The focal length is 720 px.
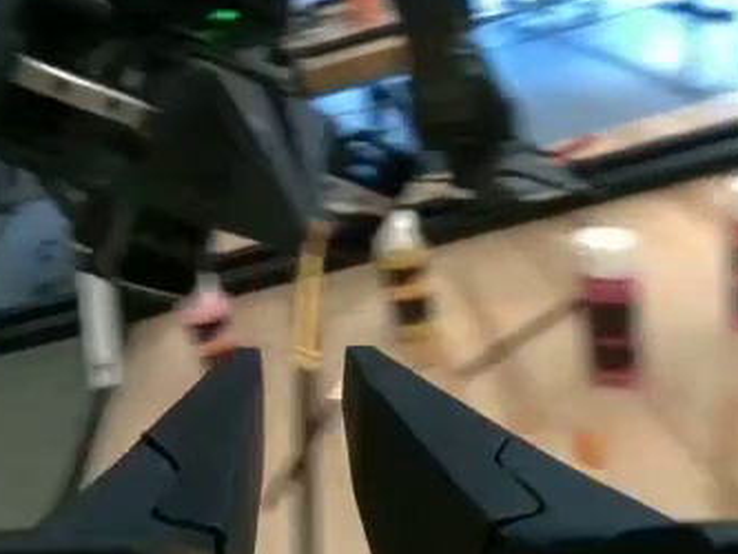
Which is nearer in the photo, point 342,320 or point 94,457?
point 94,457

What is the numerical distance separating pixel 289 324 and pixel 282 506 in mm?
219

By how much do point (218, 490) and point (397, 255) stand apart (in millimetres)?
482

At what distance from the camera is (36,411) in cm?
59.5

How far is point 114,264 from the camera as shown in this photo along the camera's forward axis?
296mm

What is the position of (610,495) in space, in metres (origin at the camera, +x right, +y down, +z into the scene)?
(0.021, 0.019, 0.069)

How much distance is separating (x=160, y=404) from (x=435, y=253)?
291mm

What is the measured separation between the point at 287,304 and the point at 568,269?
245mm

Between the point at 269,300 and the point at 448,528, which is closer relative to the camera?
the point at 448,528

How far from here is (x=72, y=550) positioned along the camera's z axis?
32mm

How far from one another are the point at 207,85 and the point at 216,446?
7.93 inches

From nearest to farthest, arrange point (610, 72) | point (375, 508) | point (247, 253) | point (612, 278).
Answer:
point (375, 508)
point (612, 278)
point (247, 253)
point (610, 72)

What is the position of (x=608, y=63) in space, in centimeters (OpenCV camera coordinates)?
(120.0, -109.6, 388.3)

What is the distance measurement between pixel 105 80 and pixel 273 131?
0.219 feet

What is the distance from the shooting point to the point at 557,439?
453mm

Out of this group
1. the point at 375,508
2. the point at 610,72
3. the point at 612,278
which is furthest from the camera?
the point at 610,72

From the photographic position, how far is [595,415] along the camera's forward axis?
466 millimetres

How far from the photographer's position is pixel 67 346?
69.0 centimetres

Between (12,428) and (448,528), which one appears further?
(12,428)

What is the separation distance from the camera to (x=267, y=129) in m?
0.244

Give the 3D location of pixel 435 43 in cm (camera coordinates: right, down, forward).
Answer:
(5.4, -19.9, 62.4)

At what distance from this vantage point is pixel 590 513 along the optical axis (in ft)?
0.213

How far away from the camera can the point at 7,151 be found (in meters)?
0.234
